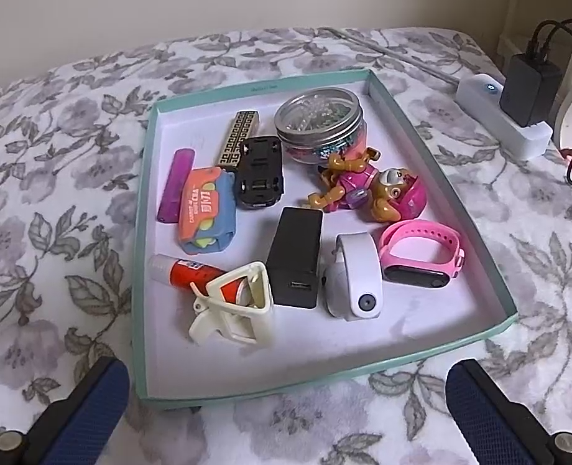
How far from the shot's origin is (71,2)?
462 millimetres

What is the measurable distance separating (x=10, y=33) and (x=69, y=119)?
308 millimetres

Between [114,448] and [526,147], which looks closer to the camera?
[114,448]

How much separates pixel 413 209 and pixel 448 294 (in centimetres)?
6.3

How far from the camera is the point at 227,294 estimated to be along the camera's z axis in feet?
0.672

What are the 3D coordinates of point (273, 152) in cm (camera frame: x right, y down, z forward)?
(-1.0, -6.4, 30.0)

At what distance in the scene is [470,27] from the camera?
52.2cm

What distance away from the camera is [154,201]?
0.988 ft

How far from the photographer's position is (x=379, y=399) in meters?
0.204

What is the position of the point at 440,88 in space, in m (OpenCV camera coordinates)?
(0.181, -0.171, 0.403)

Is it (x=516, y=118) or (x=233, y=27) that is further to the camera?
(x=233, y=27)

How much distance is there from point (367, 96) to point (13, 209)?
39.3 cm

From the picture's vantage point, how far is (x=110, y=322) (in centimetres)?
24.3

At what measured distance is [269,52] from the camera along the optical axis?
1.535ft

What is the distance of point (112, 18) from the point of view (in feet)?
1.629

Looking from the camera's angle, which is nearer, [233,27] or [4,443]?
[4,443]

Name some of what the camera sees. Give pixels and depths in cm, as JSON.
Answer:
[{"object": "teal tray", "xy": [446, 208], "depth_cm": 27.5}, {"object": "cream hair clip", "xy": [237, 307], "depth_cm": 19.0}, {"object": "floral blanket", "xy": [278, 463], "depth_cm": 18.4}, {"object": "black charger block", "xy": [295, 267], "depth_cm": 21.4}]

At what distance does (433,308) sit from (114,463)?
0.738 feet
